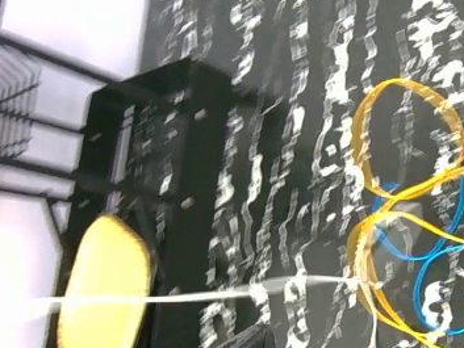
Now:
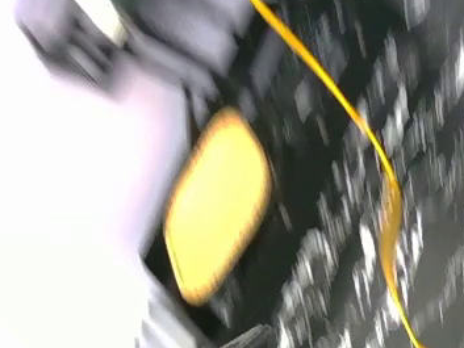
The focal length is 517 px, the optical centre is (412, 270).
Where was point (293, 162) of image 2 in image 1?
[169, 242]
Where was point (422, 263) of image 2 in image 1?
[312, 298]
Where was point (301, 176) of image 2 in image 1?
[180, 253]
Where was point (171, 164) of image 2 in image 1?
[51, 280]
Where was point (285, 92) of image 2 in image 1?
[149, 182]
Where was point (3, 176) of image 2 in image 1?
out of view
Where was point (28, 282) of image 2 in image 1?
out of view
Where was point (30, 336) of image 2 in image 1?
out of view
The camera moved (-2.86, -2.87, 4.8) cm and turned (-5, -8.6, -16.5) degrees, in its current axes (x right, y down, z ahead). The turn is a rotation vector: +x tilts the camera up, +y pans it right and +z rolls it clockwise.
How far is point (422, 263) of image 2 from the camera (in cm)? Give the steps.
Same point in image 1: (312, 298)
Lens distortion: small
With the camera's turn undone = (312, 298) rotated by (5, 8.6, 16.5) degrees = (392, 235)
Disparity in x = 392 - 422 = -30 px
Pixels from centre = 392 - 412 = -20 px
Depth = (focal length * move right - pixels from centre * move ahead) / disparity = (517 * (-2.86) - (-20) * 4.8) / (-30) = (-1478.62 - (-96)) / (-30) = -1382.62 / (-30) = 46.1 cm
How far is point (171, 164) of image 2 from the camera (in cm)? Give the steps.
Same point in image 1: (51, 280)
Lens distortion: too large to triangulate
Depth ~ 71.8 cm
